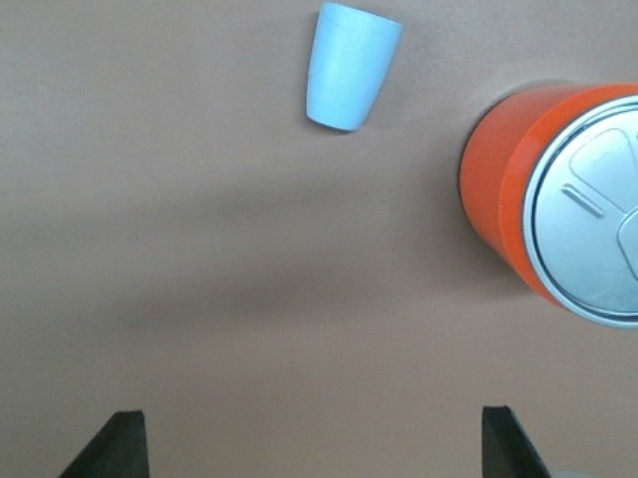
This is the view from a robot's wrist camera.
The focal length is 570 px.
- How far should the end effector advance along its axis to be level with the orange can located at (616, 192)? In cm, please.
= 22.8
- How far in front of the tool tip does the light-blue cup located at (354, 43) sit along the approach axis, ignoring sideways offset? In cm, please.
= 36.0
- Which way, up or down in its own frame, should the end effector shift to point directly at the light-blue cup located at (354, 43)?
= up
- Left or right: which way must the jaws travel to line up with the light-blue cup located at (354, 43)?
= right
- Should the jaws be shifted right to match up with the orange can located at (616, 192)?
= Yes.
